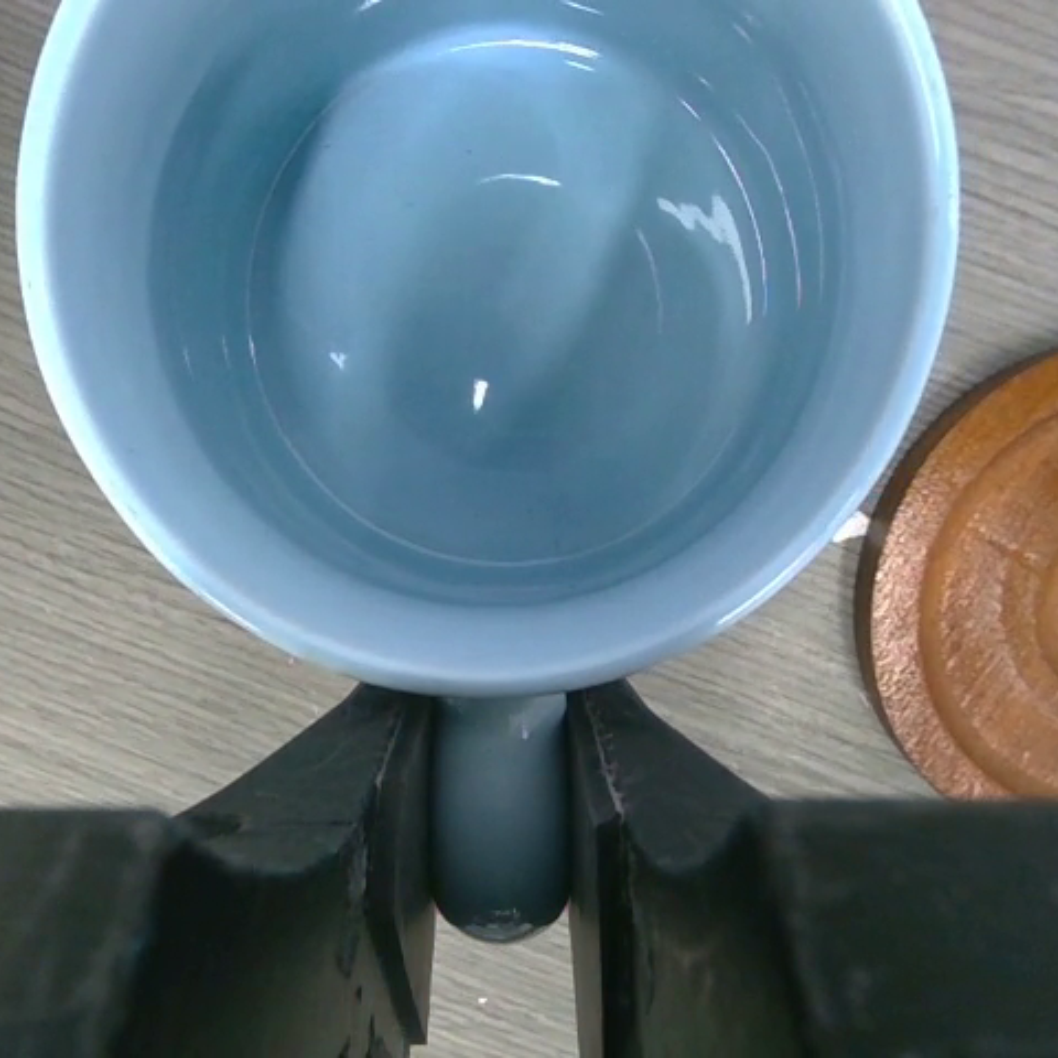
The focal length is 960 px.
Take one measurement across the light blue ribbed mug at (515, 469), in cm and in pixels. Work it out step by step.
True size ≈ 7.7 cm
Edges: (89, 469), (882, 469)
Apparent size = 882 − 89 = 793 px
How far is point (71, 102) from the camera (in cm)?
9.0
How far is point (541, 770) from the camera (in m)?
0.109
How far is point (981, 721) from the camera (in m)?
0.196
